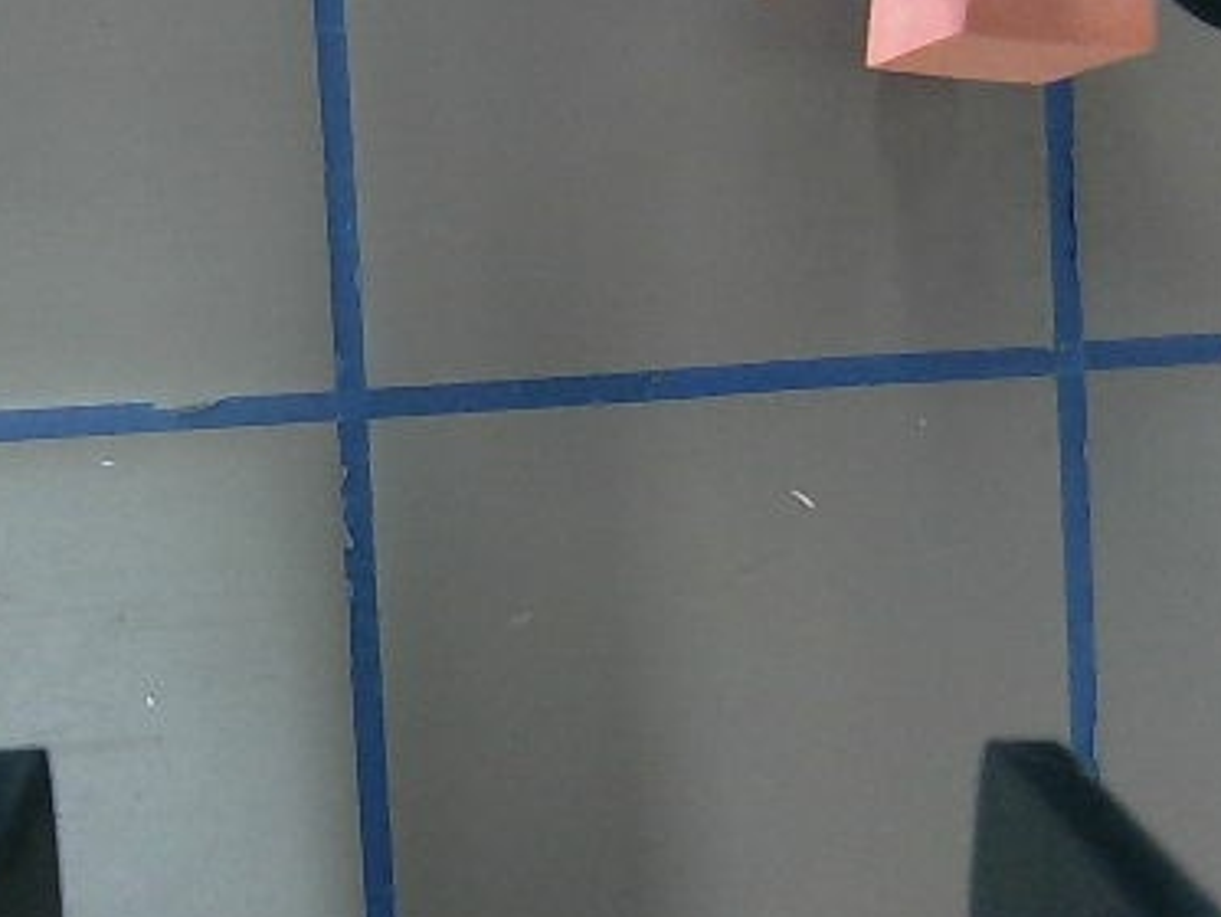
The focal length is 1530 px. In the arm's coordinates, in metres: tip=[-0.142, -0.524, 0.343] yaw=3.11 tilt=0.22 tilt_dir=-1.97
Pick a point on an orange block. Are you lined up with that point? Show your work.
Orange block: at (960, 27)
Spot straight below the gripper: (382, 527)
Gap right in the picture ≈ 0.162 m
Gap up in the picture ≈ 0.142 m
Picture right, in the arm's axes = (cos(yaw), sin(yaw)) = (cos(3.11), sin(3.11)) = (-1.000, 0.032)
Picture up, in the arm's axes = (-sin(yaw), cos(yaw)) = (-0.032, -1.000)
Move = gap right · picture right + gap up · picture up = 0.162 · (-1.000, 0.032) + 0.142 · (-0.032, -1.000) = (-0.167, -0.137) m
Target = tip + move = (-0.142, -0.524) + (-0.167, -0.137) = (-0.309, -0.661) m
Length of the move = √((-0.167)² + (-0.137)²) = 0.216 m
Lined up (within 0.02 m)? 0.216 ≥ 0.02, so no
